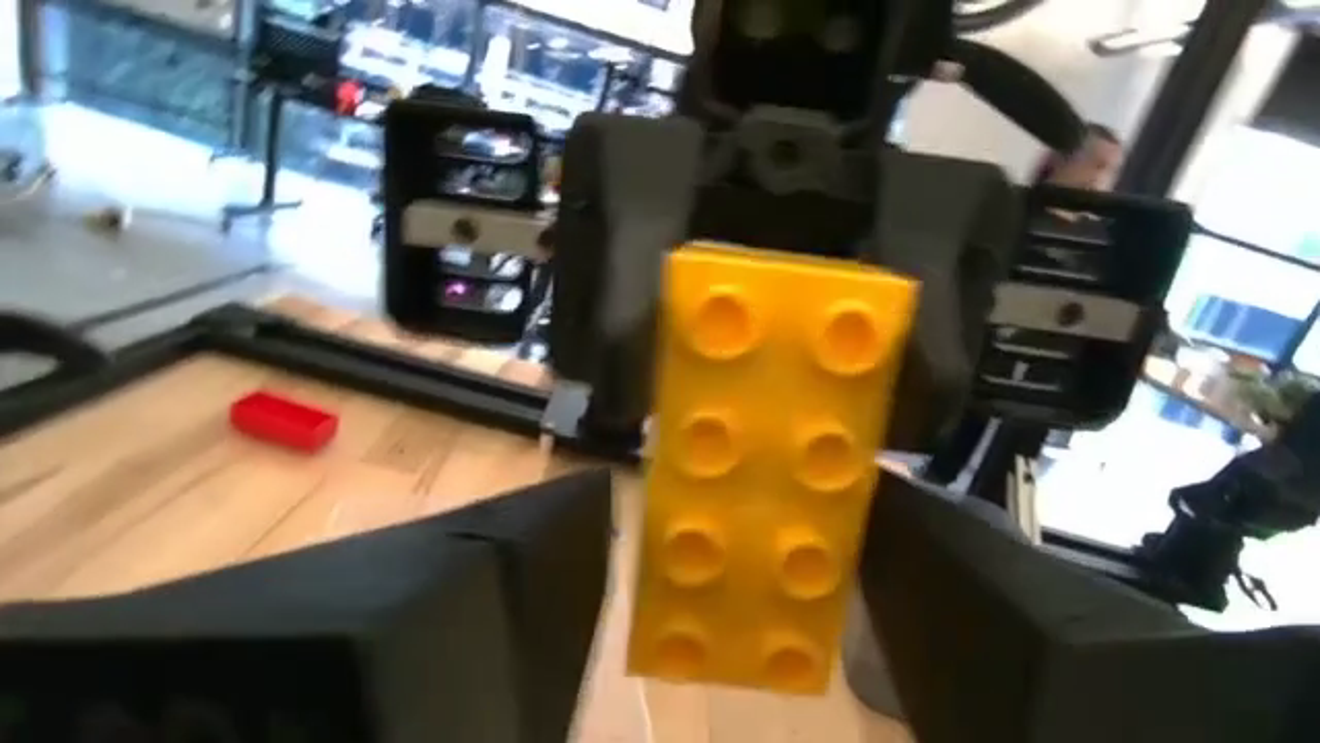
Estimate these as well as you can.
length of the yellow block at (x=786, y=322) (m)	0.06
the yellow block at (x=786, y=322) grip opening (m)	0.03
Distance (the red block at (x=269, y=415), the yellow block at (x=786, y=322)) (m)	0.50
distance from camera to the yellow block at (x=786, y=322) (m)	0.09
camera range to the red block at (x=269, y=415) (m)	0.48
